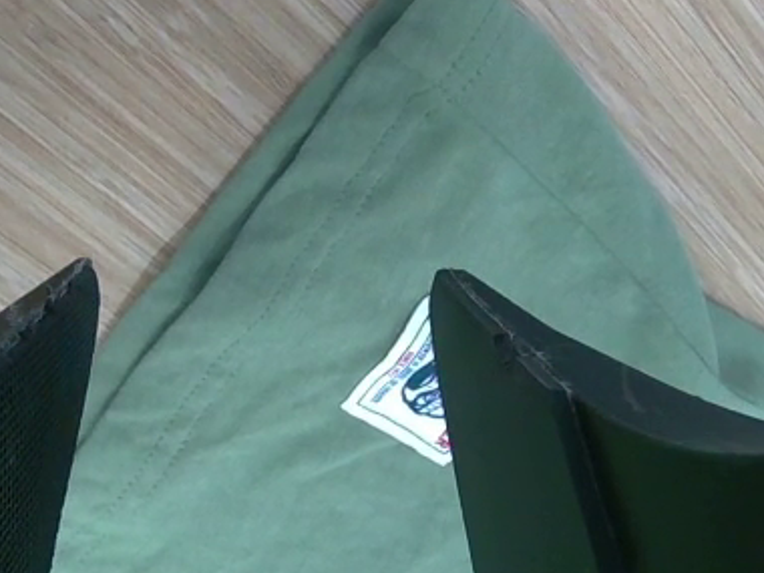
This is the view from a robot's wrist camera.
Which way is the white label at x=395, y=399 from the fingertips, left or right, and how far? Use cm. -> right: 3.3 cm
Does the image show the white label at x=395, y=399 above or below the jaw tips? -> below
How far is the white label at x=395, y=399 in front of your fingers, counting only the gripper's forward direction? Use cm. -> about 1.2 cm
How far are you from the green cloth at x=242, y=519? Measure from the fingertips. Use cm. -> about 10.5 cm
